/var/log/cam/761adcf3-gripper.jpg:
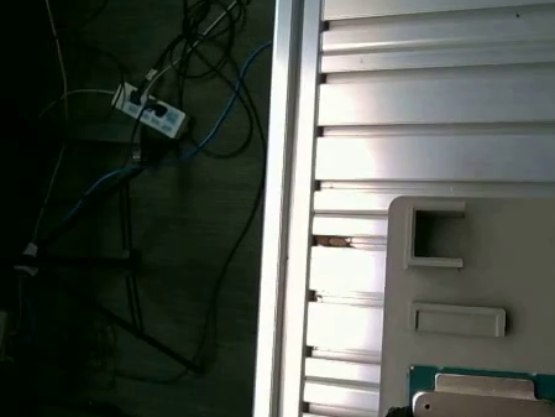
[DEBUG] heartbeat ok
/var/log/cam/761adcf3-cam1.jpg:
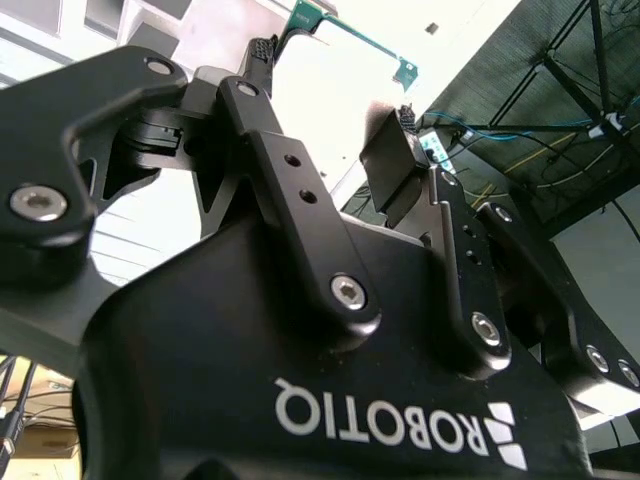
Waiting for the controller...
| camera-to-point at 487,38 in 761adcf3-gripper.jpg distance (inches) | 12.7 |
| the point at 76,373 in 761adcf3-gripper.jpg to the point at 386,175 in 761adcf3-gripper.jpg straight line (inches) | 43.3 |
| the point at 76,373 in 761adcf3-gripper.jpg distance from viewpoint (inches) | 46.3 |
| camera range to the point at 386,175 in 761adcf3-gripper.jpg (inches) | 12.9 |
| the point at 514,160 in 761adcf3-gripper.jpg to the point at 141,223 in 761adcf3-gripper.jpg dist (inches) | 38.9 |
